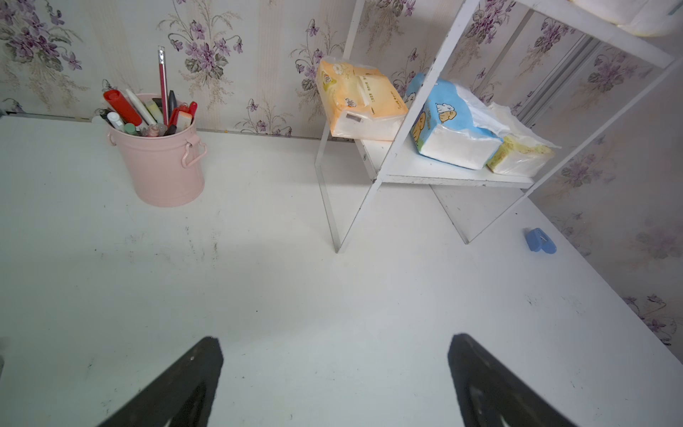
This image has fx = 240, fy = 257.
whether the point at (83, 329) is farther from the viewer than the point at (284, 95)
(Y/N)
N

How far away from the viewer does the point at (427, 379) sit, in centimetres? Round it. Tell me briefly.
Looks like 31 cm.

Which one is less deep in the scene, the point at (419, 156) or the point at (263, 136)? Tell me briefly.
The point at (419, 156) is closest.

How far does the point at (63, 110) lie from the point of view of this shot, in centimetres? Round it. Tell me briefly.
About 41 cm from the camera.

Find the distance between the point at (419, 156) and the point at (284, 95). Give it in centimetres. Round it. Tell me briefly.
Close to 33 cm.

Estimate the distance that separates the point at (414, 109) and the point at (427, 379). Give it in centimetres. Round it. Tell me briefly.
The distance is about 31 cm.

